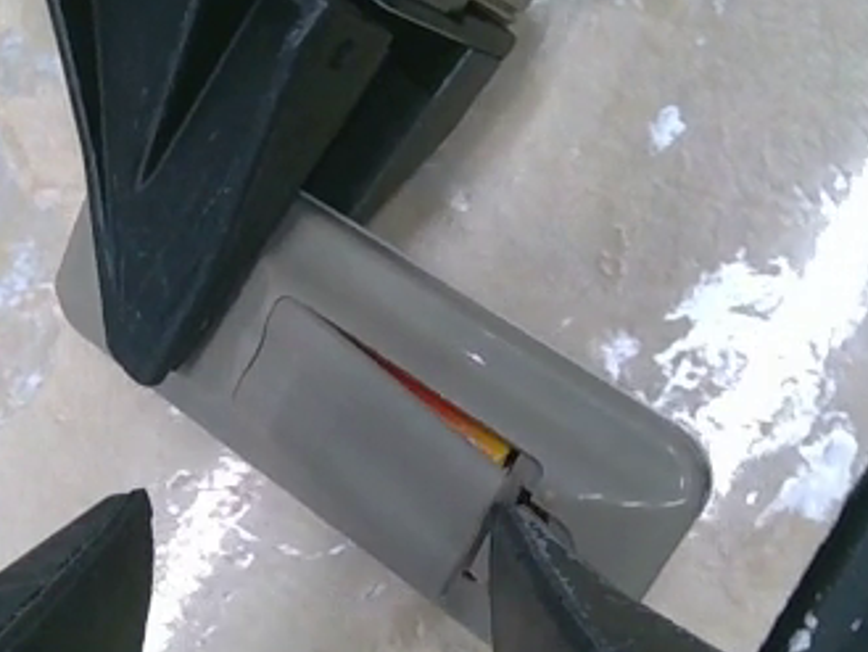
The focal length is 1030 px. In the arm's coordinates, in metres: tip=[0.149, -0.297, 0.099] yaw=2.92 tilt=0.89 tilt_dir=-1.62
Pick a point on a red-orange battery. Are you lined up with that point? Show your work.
Red-orange battery: pixel (439, 405)
Where the gripper would land if it went straight down: (359, 503)
Offset right in the picture ≈ 0.015 m
Offset up in the picture ≈ 0.017 m
Picture right, in the arm's axes = (cos(yaw), sin(yaw)) = (cos(2.92), sin(2.92)) = (-0.976, 0.220)
Picture up, in the arm's axes = (-sin(yaw), cos(yaw)) = (-0.220, -0.976)
Move = offset right × picture right + offset up × picture up = 0.015 × (-0.976, 0.220) + 0.017 × (-0.220, -0.976) = (-0.018, -0.013) m
Target = tip + move = (0.149, -0.297) + (-0.018, -0.013) = (0.131, -0.310) m
Length of the move = √((-0.018)² + (-0.013)²) = 0.022 m
Lined up (within 0.02 m)? 0.022 ≥ 0.02, so no
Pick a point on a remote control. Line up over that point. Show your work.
Remote control: pixel (568, 434)
Where the gripper would land if it went straight down: (359, 503)
Offset right in the picture ≈ 0.036 m
Offset up in the picture ≈ 0.012 m
Picture right, in the arm's axes = (cos(yaw), sin(yaw)) = (cos(2.92), sin(2.92)) = (-0.976, 0.220)
Picture up, in the arm's axes = (-sin(yaw), cos(yaw)) = (-0.220, -0.976)
Move = offset right × picture right + offset up × picture up = 0.036 × (-0.976, 0.220) + 0.012 × (-0.220, -0.976) = (-0.038, -0.004) m
Target = tip + move = (0.149, -0.297) + (-0.038, -0.004) = (0.111, -0.301) m
Length of the move = √((-0.038)² + (-0.004)²) = 0.038 m
Lined up already (within 0.02 m)? 0.038 ≥ 0.02, so no
